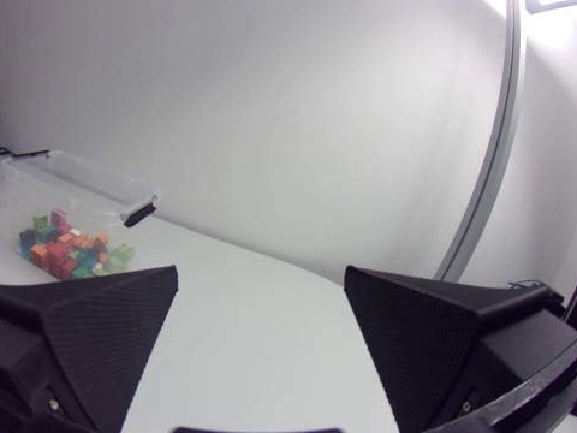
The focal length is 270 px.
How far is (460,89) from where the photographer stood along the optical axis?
2.318 feet

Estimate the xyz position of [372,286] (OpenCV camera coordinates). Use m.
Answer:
(0.027, 0.023, 0.085)

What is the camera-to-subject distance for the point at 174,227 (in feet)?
2.414

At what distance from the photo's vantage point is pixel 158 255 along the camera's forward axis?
57.1 centimetres

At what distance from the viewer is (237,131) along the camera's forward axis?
28.07 inches

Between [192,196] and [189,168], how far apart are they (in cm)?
8.2

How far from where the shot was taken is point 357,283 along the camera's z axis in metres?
0.096

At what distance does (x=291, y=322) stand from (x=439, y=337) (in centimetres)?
52.3

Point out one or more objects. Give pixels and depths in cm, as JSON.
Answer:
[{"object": "container", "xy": [72, 181], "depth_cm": 43.4}]

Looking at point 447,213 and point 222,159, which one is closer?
point 222,159

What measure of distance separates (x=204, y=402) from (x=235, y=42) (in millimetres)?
805

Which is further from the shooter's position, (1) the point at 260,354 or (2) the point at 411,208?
(2) the point at 411,208

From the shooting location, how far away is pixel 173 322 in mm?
404

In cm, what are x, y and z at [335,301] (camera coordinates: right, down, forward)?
(12.7, 22.3, 69.1)

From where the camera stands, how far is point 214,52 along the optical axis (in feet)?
2.098

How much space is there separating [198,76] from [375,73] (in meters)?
0.504

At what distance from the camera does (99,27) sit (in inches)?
22.12

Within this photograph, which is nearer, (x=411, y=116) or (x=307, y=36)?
(x=307, y=36)
